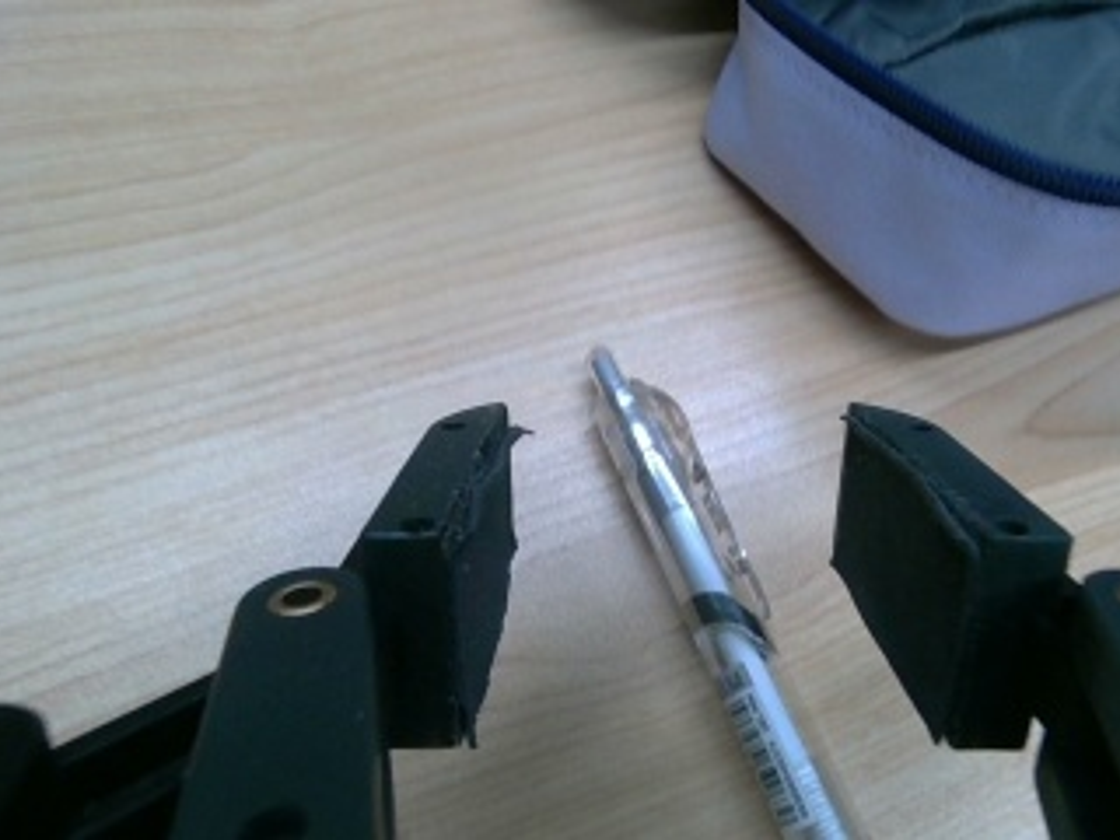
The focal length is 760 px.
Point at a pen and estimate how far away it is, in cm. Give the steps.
Position in the image: (642, 418)
Opposite edges: (683, 610), (754, 579)
Apparent size = sqrt((754 - 683)**2 + (610 - 579)**2) = 77 px
True size ~ 1.3 cm
Distance from the camera = focal length * true size / apparent size = 760 * 1.3 / 77 = 12.8 cm
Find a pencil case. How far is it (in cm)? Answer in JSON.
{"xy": [1013, 152], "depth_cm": 12.8}
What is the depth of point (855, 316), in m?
0.173
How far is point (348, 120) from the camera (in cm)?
19.1
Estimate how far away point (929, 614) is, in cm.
7.8
